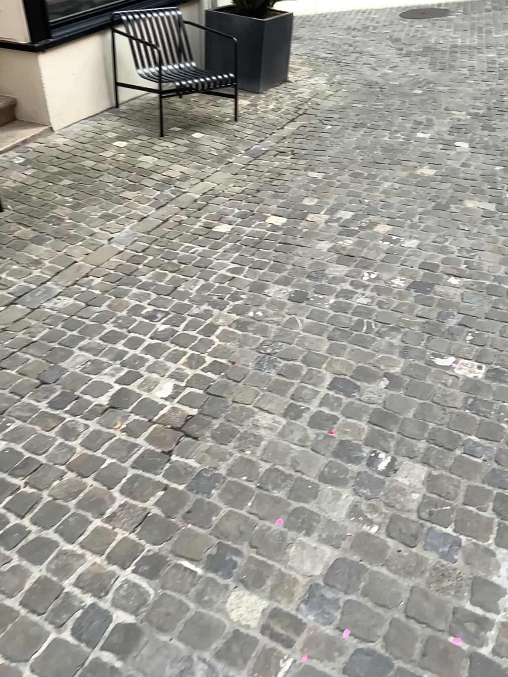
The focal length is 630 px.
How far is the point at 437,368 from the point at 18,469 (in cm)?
151

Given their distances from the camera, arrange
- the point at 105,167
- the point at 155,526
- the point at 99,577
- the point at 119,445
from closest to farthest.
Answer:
1. the point at 99,577
2. the point at 155,526
3. the point at 119,445
4. the point at 105,167

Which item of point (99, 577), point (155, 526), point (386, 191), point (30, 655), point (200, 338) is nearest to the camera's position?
point (30, 655)

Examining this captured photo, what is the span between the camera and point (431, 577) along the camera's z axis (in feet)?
5.38

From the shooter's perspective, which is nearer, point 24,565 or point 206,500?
point 24,565

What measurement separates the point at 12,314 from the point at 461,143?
339 cm

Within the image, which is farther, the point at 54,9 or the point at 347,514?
the point at 54,9

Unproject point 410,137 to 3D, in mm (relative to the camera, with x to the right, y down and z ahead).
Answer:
(1187, -1523, 4782)

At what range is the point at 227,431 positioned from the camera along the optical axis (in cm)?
215

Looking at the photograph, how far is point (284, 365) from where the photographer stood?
245 cm

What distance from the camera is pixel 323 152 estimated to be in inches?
179

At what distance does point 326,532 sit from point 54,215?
2.62 m

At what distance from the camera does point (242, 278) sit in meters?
3.05

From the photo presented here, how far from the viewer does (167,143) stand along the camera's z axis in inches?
187

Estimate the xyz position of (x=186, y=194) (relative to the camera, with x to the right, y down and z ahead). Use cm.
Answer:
(-42, -89, 394)

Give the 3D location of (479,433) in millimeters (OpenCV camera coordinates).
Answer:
(740, 314, 2074)

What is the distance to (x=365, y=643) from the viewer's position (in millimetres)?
1501

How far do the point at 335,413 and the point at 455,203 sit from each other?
2001mm

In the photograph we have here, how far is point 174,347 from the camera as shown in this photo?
102 inches

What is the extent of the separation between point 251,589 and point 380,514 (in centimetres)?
44

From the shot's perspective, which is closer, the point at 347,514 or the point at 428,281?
the point at 347,514

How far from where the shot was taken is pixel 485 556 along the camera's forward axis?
1.68 meters

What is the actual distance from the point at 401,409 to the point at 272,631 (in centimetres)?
93
